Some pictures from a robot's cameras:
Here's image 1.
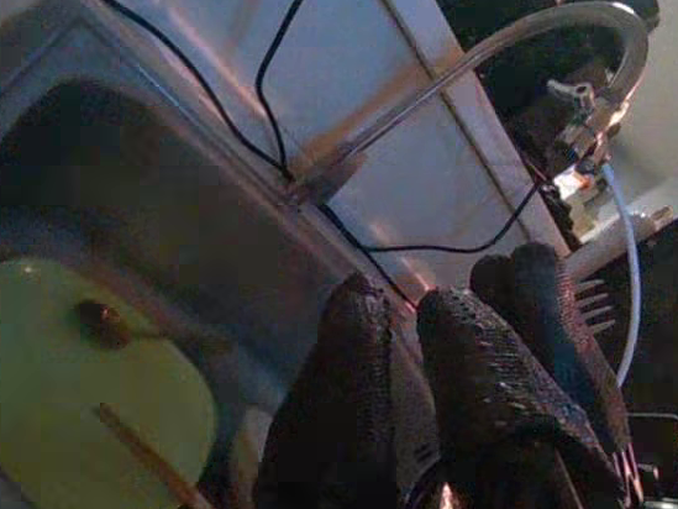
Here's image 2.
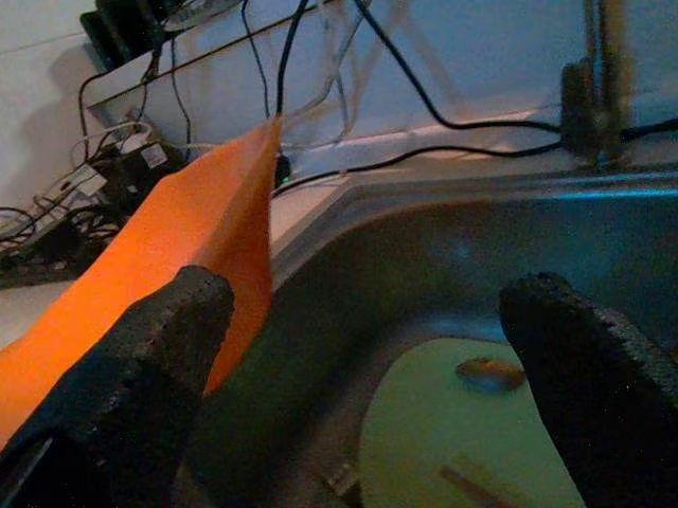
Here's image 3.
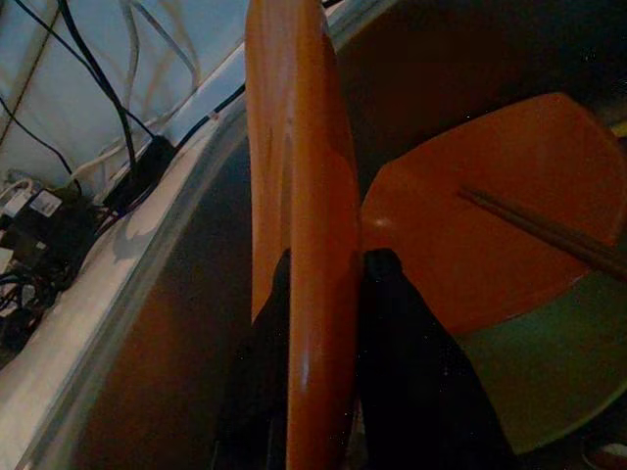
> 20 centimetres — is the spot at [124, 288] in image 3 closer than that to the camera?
nope
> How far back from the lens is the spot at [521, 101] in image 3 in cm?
30.3 centimetres
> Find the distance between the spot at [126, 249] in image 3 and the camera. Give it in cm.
40.9 centimetres
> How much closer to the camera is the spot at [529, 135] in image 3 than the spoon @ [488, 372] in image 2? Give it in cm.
13.6 centimetres
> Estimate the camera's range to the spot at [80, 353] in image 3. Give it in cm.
28.2 centimetres
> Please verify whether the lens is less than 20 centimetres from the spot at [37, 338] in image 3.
nope
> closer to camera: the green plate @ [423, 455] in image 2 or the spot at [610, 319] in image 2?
the spot at [610, 319] in image 2
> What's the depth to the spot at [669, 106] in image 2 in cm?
35.8 centimetres
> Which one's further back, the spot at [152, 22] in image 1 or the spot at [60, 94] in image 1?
the spot at [152, 22] in image 1
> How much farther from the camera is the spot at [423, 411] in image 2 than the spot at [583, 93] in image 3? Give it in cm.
11.7 centimetres
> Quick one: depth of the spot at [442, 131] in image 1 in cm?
58.8 centimetres
